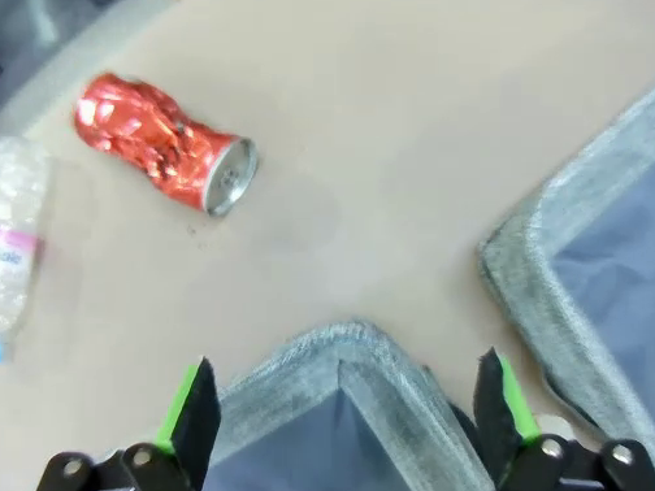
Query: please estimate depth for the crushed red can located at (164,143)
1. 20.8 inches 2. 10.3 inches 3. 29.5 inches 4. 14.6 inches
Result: 2
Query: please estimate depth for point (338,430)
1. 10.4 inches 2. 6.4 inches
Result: 1
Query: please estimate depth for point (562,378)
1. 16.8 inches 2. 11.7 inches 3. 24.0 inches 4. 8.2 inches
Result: 4
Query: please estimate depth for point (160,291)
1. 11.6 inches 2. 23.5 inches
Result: 1
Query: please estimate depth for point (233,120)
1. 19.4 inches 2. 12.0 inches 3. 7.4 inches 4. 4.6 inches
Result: 2
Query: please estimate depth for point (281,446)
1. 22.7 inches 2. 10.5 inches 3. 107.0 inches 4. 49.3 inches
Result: 2
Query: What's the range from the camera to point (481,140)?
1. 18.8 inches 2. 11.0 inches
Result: 2
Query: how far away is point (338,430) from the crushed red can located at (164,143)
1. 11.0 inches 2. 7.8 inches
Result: 2
